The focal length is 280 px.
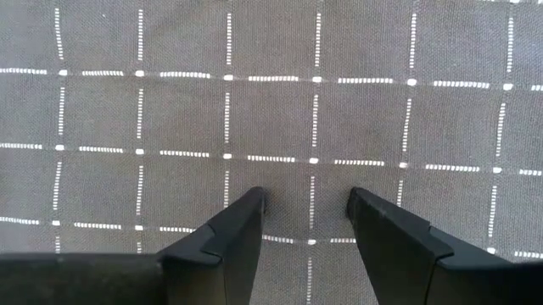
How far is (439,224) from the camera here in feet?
0.36

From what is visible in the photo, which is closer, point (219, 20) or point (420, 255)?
point (420, 255)

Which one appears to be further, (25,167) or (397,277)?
(25,167)

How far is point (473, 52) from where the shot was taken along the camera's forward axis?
0.10 meters

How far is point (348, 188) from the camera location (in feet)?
0.36

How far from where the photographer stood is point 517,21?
4.05 inches

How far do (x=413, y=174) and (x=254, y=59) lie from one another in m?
0.08

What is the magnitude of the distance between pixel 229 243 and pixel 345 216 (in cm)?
6.2

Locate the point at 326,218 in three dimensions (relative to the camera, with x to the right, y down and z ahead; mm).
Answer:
(21, 26, 112)

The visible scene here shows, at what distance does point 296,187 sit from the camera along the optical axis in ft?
0.37

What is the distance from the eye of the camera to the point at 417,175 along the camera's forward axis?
0.11 metres

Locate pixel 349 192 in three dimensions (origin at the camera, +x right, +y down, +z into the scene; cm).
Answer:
(3.1, 1.5, 11.1)

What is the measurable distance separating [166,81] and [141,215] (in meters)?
0.06

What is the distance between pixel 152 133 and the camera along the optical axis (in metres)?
0.11

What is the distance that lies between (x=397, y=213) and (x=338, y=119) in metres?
0.04

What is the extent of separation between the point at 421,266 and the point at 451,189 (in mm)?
62

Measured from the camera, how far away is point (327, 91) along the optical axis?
0.357 feet

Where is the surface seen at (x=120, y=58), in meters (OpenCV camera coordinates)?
(-0.064, -0.040, 0.113)

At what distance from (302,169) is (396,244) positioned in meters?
0.05

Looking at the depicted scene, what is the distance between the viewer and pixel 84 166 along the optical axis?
0.12 metres
